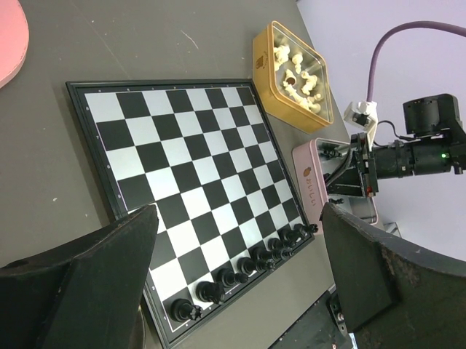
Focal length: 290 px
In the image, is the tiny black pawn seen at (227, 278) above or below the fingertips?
below

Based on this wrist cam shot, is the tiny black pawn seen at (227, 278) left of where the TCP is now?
yes

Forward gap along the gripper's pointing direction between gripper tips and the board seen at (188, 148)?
7.7 inches

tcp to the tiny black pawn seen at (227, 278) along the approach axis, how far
2.0 inches

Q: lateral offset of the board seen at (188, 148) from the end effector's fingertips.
2.7 inches left

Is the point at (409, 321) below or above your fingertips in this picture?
below

